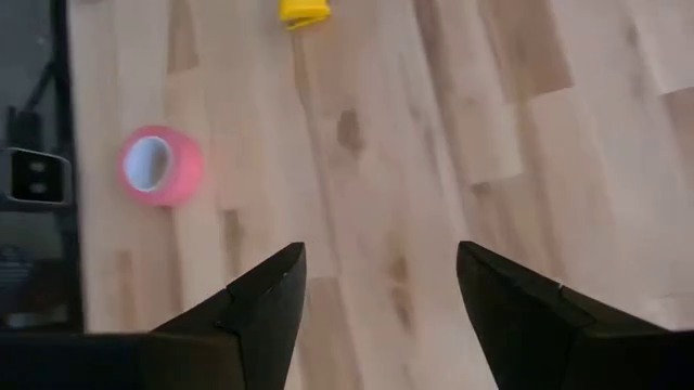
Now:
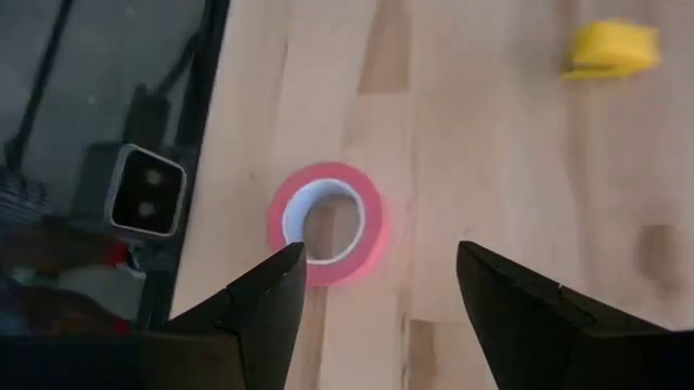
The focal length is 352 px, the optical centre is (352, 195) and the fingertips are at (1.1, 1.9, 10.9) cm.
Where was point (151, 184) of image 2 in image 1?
[36, 171]
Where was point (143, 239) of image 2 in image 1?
[47, 210]
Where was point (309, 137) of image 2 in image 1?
[144, 112]
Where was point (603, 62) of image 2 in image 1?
[299, 16]
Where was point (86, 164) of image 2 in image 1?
out of view
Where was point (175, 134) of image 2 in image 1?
[53, 136]
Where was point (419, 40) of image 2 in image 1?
[200, 26]
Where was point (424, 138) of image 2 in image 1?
[213, 95]
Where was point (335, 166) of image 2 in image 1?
[156, 127]
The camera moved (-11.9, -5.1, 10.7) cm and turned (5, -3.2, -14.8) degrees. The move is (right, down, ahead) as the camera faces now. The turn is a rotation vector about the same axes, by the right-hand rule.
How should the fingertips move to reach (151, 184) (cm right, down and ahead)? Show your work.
Same point in image 1: (36, 171)
Lens distortion: small
Corrected for the turn = (36, 171) rotated by (-5, 3.2, 14.8) degrees = (85, 129)
Shift in x = 85 − 151 = -66 px
Pixels from centre = 85 − 352 = -267 px
Depth = (focal length × move right − pixels from centre × move ahead) ÷ shift = (352 × (-11.9) − (-267) × 10.7) ÷ (-66) = (-4188.8 − (-2856.9)) ÷ (-66) = -1331.9 ÷ (-66) = 20.2 cm
Right of the camera ≈ -11.7 cm
Down from the camera ≈ -0.6 cm
From the fingertips = (right, down, depth) − fingertips = (-11.7, -0.6, 20.2) − (1.1, 1.9, 10.9) = (-12.8, -2.5, 9.3) cm
Would closing now pinch that exact spot? no
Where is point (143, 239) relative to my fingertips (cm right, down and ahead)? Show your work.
Same point in image 1: (47, 210)
Lens distortion: small
Corrected for the turn = (47, 210) rotated by (-5, 3.2, 14.8) degrees = (82, 167)
Shift in y = 167 − 239 = -72 px
Pixels from centre = 167 − 195 = -28 px
Depth = (focal length × move down − pixels from centre × move ahead) ÷ shift = (352 × (-5.1) − (-28) × 10.7) ÷ (-72) = (-1795.2 − (-299.6)) ÷ (-72) = -1495.6 ÷ (-72) = 20.8 cm
Right of the camera ≈ -12.5 cm
Down from the camera ≈ 2.7 cm
From the fingertips = (right, down, depth) − fingertips = (-12.5, 2.7, 20.8) − (1.1, 1.9, 10.9) = (-13.6, 0.8, 9.9) cm
Would closing now pinch that exact spot? no
